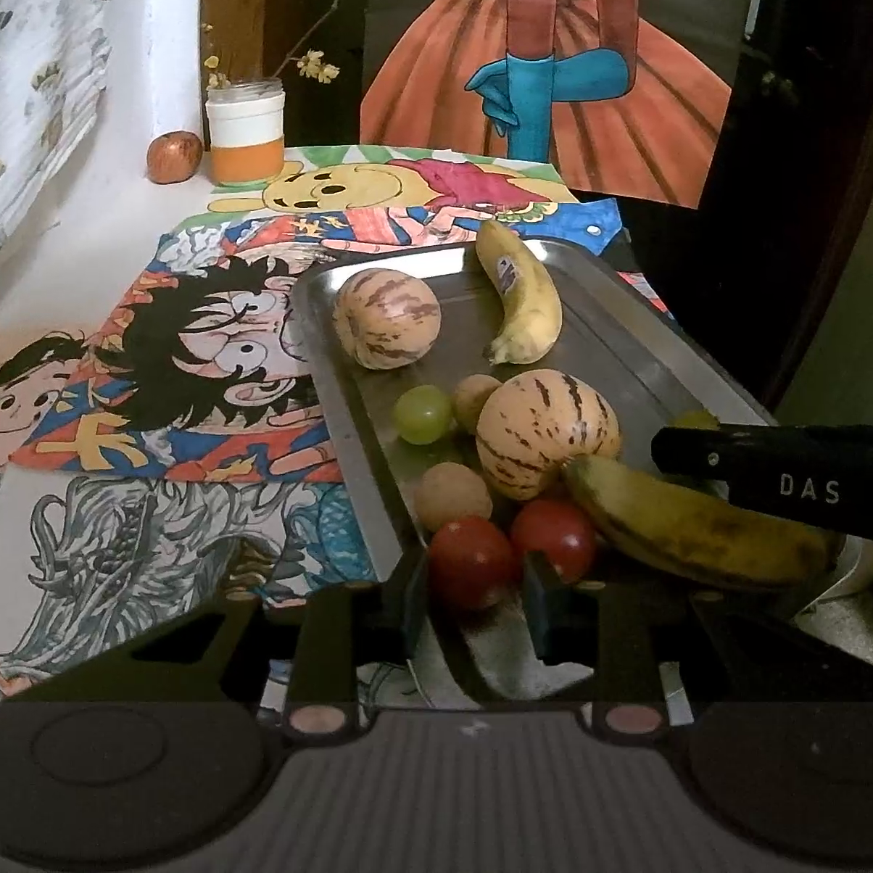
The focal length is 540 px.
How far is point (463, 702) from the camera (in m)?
0.143
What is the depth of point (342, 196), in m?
0.466
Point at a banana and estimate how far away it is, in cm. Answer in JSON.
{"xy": [678, 531], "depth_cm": 17.6}
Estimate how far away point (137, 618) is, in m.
0.152
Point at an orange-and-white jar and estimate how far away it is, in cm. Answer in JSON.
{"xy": [246, 115], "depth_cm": 43.1}
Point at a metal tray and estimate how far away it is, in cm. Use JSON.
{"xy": [617, 344], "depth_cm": 30.5}
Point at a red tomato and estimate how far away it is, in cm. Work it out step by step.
Position in the image: (552, 527)
Opposite edges: (515, 519), (594, 555)
Apparent span = √((594 − 515)² + (555 − 519)²) = 87 px
Actual span ≈ 3.0 cm
Depth = focal length × actual span ÷ apparent span = 540 × 3.0 ÷ 87 = 18.6 cm
